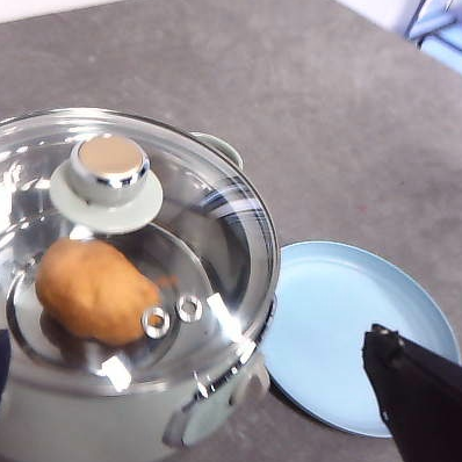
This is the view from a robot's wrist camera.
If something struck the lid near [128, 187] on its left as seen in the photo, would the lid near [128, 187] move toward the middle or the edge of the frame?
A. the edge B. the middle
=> B
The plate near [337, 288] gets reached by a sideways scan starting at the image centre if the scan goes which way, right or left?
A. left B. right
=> B
